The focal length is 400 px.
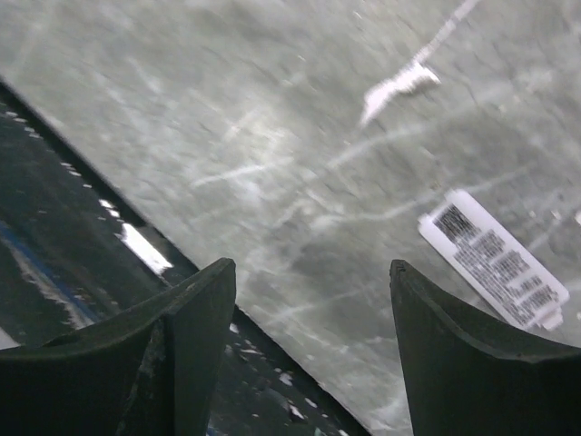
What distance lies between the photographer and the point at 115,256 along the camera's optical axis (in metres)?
0.210

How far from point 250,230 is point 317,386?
83 mm

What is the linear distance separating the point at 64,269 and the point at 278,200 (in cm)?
13.0

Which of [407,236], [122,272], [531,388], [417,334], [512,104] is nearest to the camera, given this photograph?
[531,388]

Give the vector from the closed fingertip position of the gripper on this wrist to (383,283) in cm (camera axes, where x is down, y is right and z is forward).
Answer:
(1.0, 3.2, 1.6)

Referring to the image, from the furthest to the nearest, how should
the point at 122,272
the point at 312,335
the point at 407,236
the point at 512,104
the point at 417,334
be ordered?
the point at 122,272 → the point at 312,335 → the point at 407,236 → the point at 512,104 → the point at 417,334

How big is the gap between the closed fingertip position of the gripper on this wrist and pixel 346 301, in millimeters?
35

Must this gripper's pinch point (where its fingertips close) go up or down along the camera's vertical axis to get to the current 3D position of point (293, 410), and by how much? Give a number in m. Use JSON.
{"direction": "down", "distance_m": 0.078}

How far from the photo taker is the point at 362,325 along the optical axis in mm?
173

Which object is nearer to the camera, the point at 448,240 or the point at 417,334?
the point at 417,334

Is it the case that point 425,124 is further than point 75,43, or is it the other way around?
point 75,43

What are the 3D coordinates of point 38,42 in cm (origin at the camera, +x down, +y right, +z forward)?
(-8.2, -11.7, 19.3)

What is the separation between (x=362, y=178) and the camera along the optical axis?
6.17 inches

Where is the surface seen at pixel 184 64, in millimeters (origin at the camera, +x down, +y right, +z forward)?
(-65, -44, 171)

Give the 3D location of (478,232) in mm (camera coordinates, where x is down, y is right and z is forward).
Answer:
(5, 73, 146)

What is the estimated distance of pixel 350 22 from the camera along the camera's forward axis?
14.4 centimetres

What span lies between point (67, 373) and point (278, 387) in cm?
15.5

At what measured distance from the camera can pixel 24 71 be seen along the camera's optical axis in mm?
200

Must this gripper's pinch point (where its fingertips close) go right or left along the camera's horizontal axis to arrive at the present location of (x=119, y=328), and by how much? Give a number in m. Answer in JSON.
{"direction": "left", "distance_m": 0.044}

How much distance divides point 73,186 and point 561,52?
219 mm

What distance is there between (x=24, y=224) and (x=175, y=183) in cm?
9.8

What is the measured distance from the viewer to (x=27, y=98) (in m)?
0.204

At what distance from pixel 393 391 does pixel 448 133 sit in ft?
0.384

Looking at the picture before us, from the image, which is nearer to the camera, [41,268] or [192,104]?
[192,104]

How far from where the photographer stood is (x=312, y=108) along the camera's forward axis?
0.157 meters

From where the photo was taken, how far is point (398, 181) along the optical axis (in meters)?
0.152

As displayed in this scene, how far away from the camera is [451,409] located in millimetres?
71
